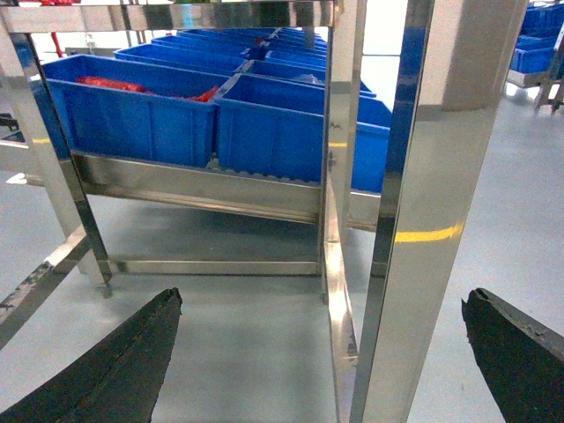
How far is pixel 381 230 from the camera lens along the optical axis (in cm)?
22.2

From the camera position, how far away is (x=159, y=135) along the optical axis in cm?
84.0

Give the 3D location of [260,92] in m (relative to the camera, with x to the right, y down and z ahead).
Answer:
(-0.089, -0.397, 1.094)

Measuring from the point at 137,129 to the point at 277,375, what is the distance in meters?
0.642

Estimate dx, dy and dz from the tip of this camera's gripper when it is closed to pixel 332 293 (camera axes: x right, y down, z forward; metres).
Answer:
(0.073, 0.117, 0.556)

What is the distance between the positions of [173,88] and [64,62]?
288 mm

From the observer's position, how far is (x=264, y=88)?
3.569 ft

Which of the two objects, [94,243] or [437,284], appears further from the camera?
[94,243]

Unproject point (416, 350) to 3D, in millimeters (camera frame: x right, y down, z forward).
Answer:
(93, 96, 257)

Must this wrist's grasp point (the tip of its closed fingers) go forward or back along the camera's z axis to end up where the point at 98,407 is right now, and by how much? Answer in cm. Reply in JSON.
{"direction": "back", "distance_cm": 3.3}

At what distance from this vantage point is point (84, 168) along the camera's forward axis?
32.84 inches

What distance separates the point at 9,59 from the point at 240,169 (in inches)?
19.05

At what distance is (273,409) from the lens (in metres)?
0.663

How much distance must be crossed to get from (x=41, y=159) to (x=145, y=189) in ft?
0.718

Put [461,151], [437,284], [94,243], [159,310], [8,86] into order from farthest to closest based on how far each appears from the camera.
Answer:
[94,243] → [8,86] → [437,284] → [461,151] → [159,310]

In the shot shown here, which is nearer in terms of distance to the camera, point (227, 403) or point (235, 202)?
point (227, 403)

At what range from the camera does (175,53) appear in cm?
143.9

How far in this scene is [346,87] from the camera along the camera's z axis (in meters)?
0.641

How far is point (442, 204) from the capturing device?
0.191m

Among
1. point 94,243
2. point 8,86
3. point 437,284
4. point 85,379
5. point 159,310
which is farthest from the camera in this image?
point 94,243

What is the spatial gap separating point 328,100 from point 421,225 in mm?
521

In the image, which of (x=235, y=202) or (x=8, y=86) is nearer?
(x=8, y=86)

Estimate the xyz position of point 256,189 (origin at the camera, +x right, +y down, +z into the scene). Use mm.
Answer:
(-77, -73, 852)

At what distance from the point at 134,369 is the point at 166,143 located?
0.843 metres

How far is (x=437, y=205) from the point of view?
19.2cm

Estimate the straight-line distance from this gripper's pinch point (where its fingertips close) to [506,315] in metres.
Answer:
0.046

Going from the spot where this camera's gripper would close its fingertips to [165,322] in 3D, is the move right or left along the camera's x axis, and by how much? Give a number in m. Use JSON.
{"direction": "left", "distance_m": 0.042}
